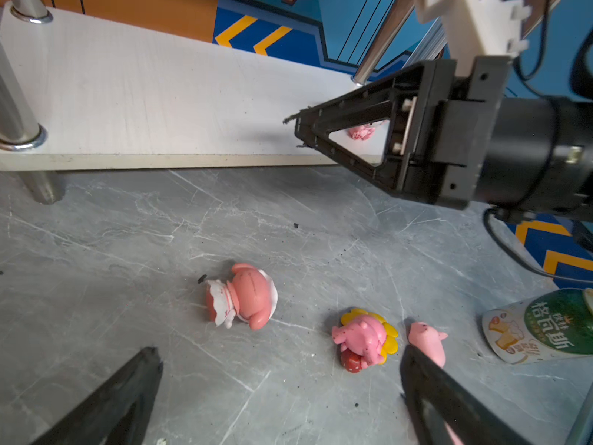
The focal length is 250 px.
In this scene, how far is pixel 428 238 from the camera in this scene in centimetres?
43.2

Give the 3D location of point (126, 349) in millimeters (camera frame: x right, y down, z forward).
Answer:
(-132, 91, 186)

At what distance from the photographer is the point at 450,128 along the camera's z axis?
0.395 feet

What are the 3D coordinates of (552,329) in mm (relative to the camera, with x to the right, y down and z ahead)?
(282, 111, 299)

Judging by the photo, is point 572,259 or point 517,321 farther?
point 572,259

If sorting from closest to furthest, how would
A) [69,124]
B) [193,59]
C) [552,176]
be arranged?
[552,176], [69,124], [193,59]

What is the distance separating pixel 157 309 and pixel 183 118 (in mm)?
171

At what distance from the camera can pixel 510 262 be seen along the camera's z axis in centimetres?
50.5

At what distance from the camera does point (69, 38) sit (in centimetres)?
23.2

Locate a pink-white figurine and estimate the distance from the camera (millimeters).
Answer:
(241,297), 212 millimeters

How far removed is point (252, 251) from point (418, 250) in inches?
10.61

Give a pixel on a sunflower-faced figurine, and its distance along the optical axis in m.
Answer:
(365, 338), 0.233 m

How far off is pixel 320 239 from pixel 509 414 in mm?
292

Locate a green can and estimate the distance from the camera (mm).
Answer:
(556, 327), 296 mm

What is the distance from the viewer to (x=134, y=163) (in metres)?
0.204

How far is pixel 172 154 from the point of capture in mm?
214

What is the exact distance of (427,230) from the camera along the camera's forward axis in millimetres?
441

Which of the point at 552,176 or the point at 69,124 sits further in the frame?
the point at 69,124

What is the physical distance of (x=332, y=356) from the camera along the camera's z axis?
10.05 inches

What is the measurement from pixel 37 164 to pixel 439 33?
88.4 centimetres
